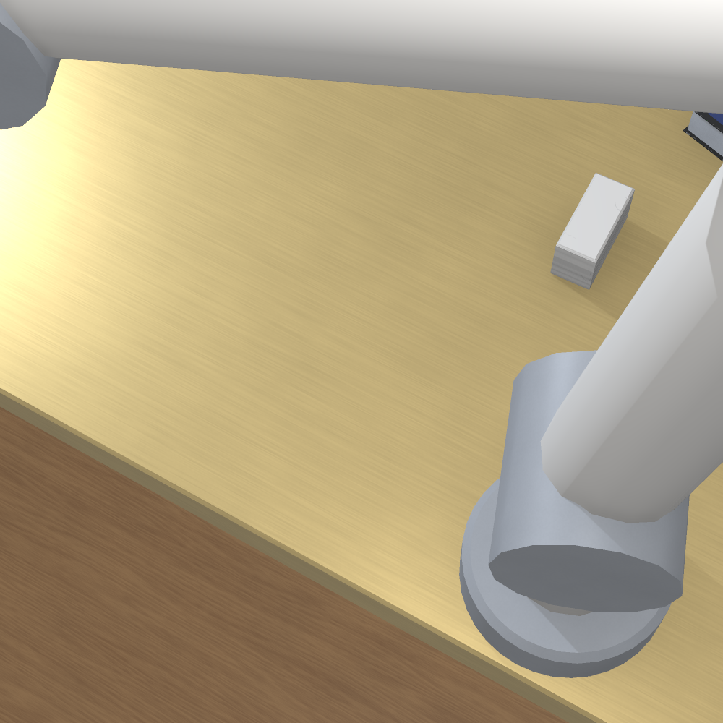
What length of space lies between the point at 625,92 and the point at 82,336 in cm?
48.7

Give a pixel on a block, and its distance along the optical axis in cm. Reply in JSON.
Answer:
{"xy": [592, 230], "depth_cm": 78.2}

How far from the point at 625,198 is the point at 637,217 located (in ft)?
0.12

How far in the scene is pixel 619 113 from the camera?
0.86 m

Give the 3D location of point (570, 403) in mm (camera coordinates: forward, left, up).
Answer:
(550, -80, -16)

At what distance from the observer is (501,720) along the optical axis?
1426mm

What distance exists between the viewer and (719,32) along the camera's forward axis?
0.33 metres

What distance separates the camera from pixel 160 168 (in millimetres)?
843

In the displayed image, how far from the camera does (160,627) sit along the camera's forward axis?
4.838 ft

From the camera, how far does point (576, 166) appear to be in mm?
839

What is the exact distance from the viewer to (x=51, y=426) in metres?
0.78

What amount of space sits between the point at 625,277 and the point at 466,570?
0.684 feet

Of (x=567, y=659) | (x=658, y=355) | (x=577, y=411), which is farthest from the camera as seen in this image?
(x=567, y=659)

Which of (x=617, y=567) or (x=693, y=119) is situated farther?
(x=693, y=119)

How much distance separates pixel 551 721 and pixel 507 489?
88.9cm

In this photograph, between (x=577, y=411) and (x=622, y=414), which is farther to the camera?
(x=577, y=411)

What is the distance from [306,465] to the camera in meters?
0.76

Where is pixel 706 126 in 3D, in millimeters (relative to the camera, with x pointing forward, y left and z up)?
(833, -200, 136)
